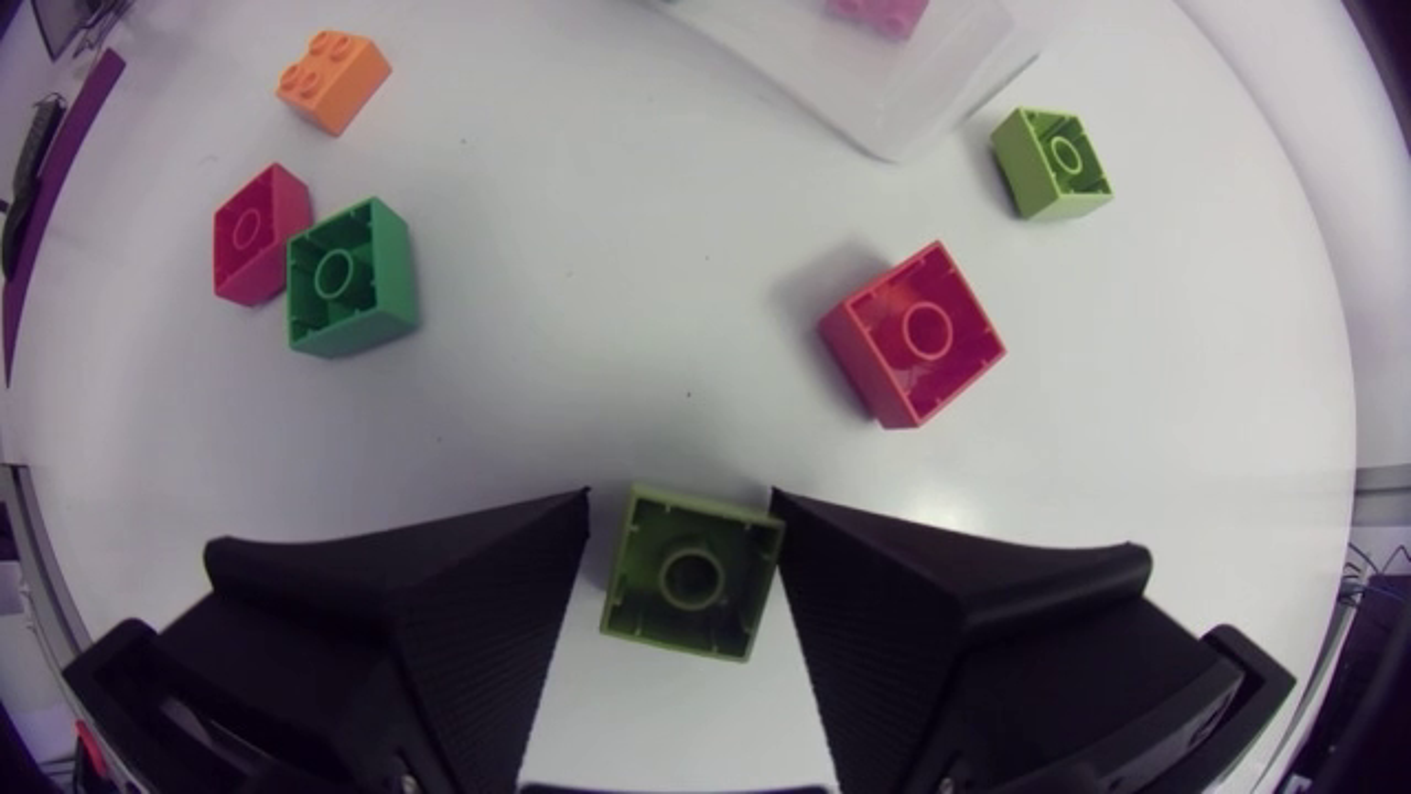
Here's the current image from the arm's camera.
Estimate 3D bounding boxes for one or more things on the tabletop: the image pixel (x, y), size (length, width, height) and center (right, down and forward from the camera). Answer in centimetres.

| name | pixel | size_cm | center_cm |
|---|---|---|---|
| lime green toy block | [349, 276] | [3.9, 3.7, 2.3] | [-9.2, -2.8, 10.5] |
| lime green toy block | [691, 574] | [3.4, 3.4, 1.7] | [-0.2, 3.9, 10.8] |
| red toy block | [916, 336] | [3.6, 3.2, 2.3] | [4.8, -1.3, 11.3] |

